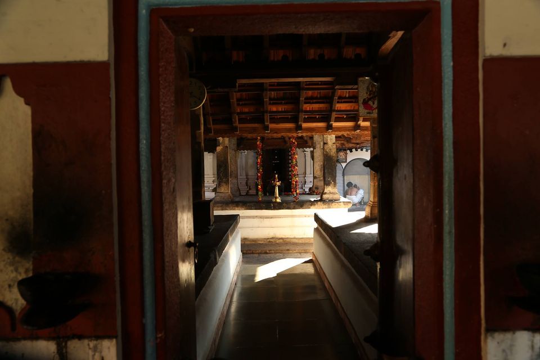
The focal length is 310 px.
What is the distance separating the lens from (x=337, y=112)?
8.43 meters

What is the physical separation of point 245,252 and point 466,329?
7.40 meters

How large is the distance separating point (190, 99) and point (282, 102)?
3.84 meters

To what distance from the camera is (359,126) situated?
8.80m

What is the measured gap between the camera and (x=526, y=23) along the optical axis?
4.70 ft

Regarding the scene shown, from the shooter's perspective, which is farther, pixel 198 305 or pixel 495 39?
pixel 198 305

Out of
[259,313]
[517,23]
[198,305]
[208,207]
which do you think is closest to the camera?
[517,23]

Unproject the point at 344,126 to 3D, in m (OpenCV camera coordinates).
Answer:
(2.14, -1.54, 8.88)

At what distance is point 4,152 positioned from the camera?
151 centimetres

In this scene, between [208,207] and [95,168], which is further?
[208,207]

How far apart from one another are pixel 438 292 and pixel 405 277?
11.4 inches

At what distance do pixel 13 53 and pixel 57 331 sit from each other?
1.35m

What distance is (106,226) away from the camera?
4.91ft

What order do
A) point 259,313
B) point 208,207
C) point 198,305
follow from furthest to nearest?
point 208,207
point 259,313
point 198,305

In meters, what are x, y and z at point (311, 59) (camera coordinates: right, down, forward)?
(0.76, -2.22, 5.68)

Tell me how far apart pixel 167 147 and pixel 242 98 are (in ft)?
22.2

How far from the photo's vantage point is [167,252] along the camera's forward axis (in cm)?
160

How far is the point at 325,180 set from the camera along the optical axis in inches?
411

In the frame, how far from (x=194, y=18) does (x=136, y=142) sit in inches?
27.0

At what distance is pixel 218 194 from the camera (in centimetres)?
1041

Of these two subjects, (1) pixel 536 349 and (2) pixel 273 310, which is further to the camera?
(2) pixel 273 310

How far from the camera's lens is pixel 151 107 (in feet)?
5.03

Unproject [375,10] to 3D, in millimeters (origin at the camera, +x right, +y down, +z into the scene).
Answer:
(508, -818, 1490)
